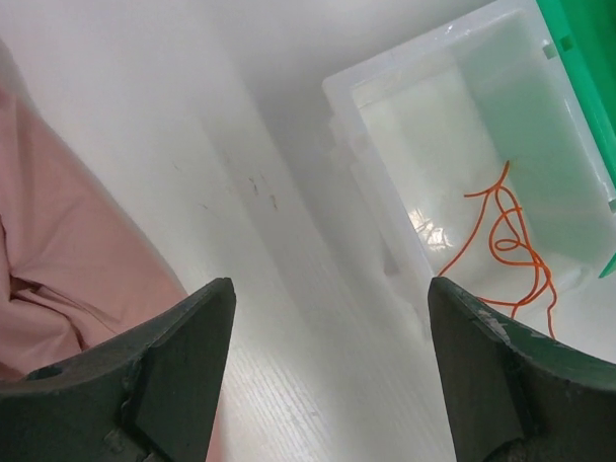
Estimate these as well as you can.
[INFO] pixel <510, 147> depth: 297 mm
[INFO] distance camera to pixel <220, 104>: 281 mm
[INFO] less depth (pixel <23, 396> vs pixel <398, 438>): Pixel <23, 396>
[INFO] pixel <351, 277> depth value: 293 mm
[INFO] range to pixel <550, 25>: 220 mm
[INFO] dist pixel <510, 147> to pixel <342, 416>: 219 mm
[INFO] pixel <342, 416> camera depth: 296 mm
